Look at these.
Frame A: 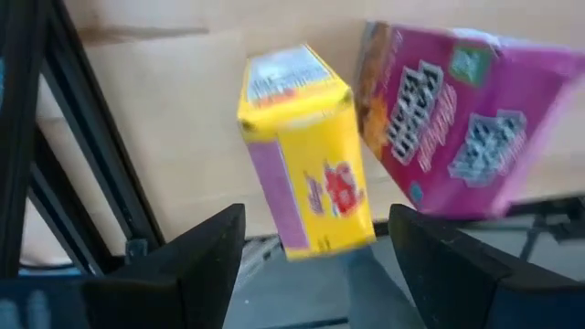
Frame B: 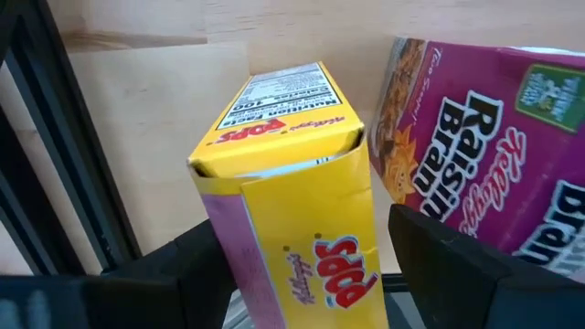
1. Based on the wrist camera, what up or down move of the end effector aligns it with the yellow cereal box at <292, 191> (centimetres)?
up: 2.7
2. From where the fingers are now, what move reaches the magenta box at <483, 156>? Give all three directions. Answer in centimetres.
right: 4.7, up: 2.8, back: 1.2
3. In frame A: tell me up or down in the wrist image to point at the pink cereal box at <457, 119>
up
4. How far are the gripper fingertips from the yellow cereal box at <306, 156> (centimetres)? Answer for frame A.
2.4
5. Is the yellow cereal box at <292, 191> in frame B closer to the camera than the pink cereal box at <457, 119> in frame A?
yes
